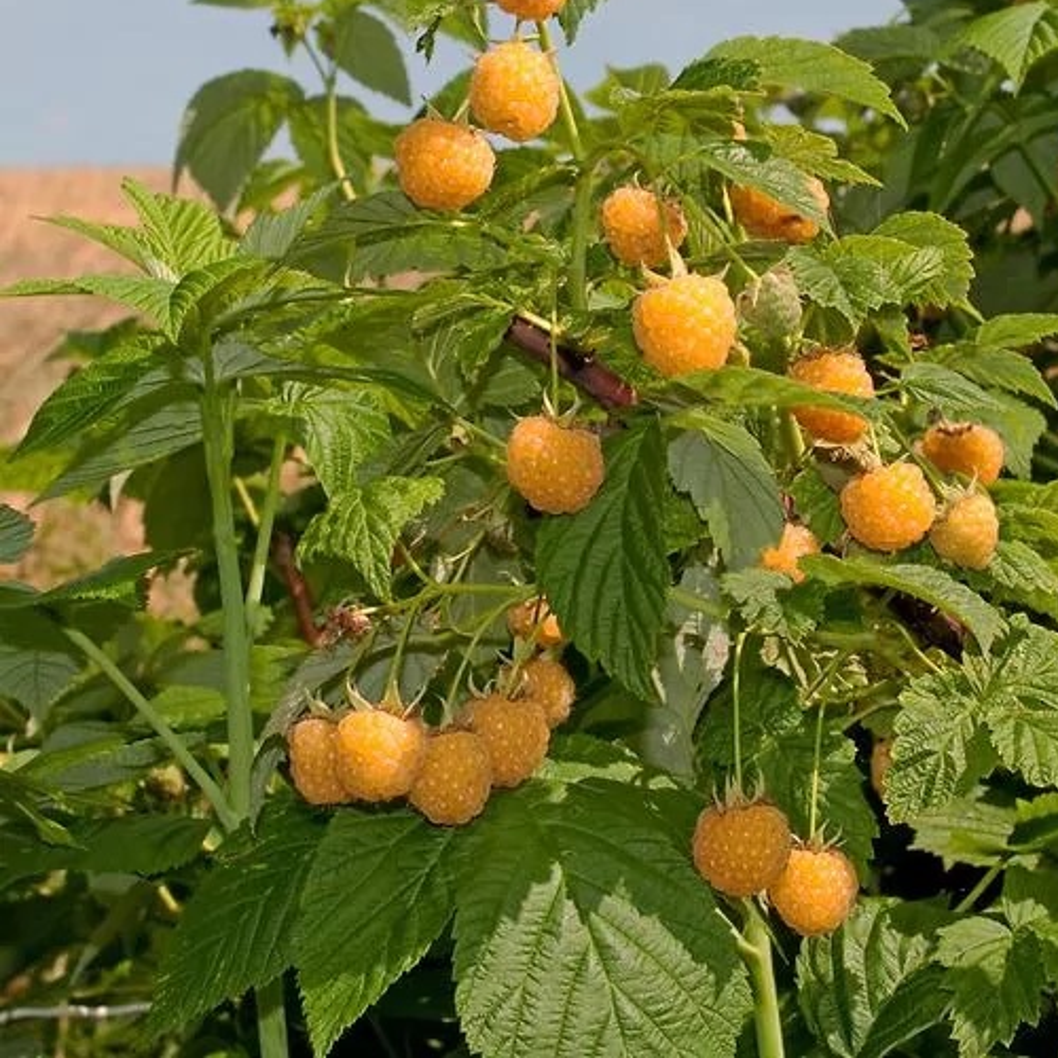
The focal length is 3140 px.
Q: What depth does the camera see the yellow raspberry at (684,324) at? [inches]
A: 23.8 in
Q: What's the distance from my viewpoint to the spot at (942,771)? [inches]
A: 25.1 in
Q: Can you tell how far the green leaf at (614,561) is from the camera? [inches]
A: 25.0 in
